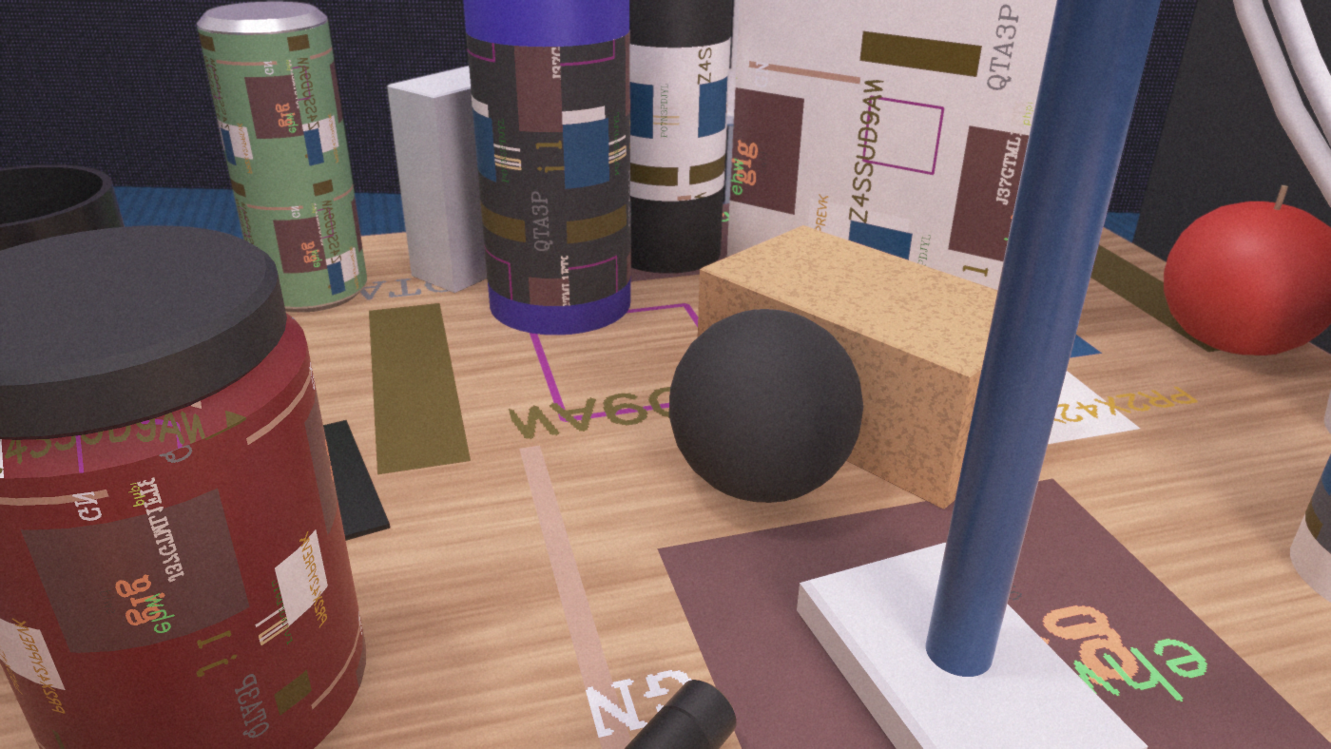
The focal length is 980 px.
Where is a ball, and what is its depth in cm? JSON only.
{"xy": [765, 406], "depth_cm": 30.5}
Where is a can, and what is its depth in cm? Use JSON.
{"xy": [286, 145], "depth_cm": 42.5}
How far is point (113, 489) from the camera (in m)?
0.186
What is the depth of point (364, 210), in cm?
285.7
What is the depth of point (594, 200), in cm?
42.6
